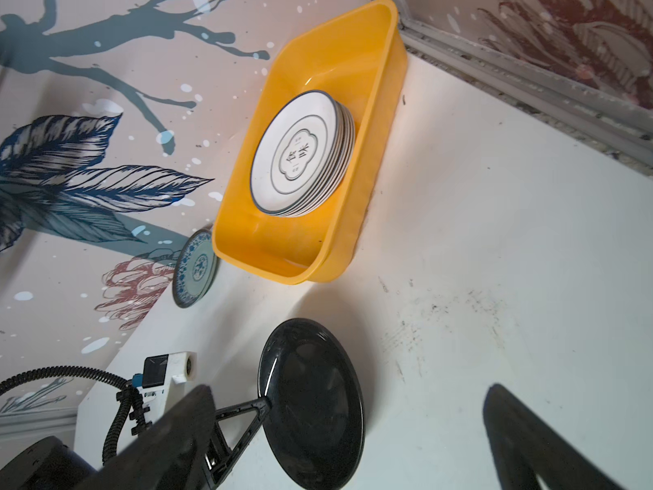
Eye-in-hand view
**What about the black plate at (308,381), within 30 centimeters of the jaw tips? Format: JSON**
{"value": true}

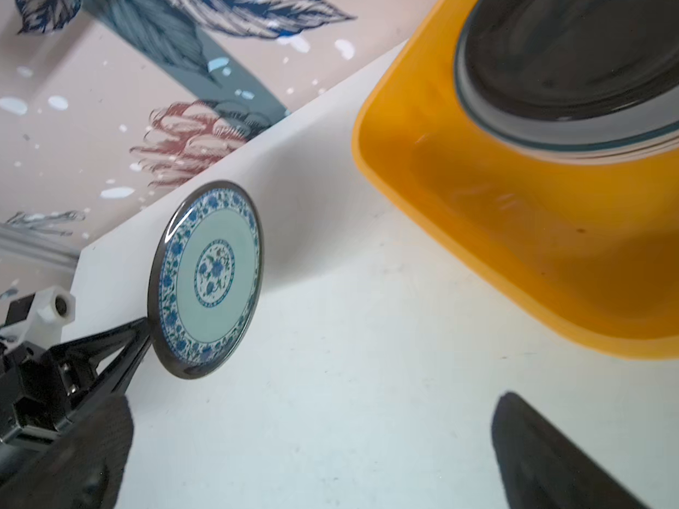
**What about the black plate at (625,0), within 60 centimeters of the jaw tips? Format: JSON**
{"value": true}

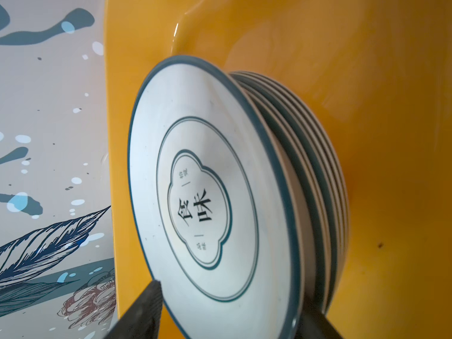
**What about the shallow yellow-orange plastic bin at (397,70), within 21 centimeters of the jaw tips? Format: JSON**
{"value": true}

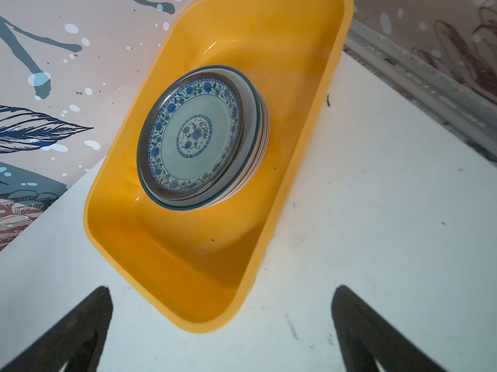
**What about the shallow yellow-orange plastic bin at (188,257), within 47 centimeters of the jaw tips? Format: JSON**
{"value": true}

